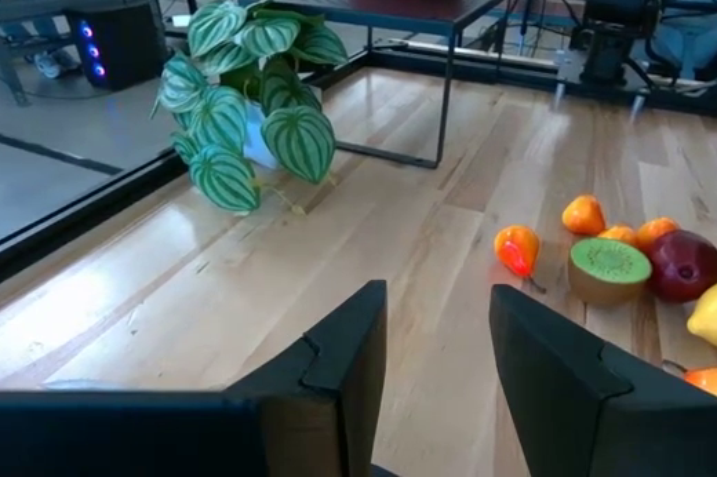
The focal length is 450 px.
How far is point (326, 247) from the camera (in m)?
0.34
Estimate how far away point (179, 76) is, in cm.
38.3
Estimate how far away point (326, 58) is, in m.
0.37
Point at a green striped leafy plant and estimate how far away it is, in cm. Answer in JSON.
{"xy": [254, 40], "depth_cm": 35.6}
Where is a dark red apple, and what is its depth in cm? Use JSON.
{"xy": [683, 255], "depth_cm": 28.5}
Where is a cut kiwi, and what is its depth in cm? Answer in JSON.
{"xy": [610, 268], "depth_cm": 28.3}
